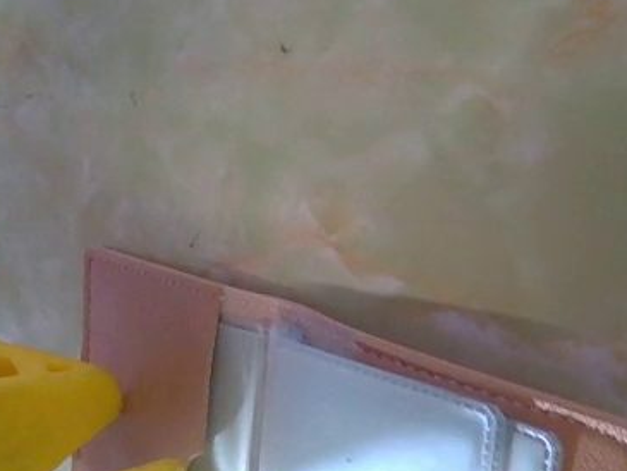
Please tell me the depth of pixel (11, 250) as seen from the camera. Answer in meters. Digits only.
0.227
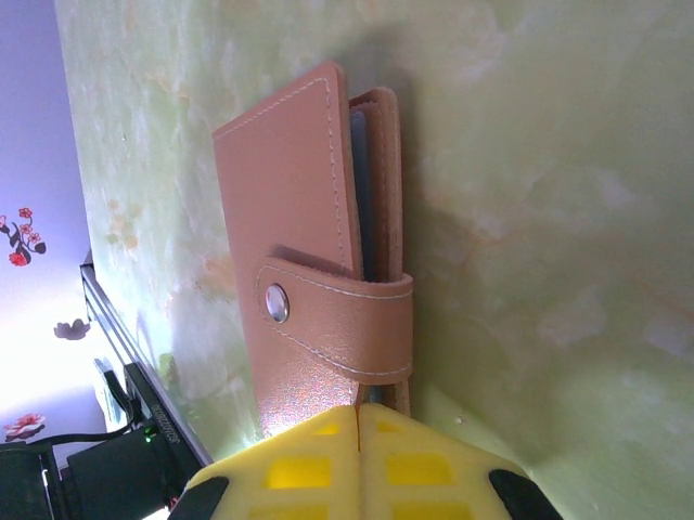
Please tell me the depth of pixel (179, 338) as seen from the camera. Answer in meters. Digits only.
0.265
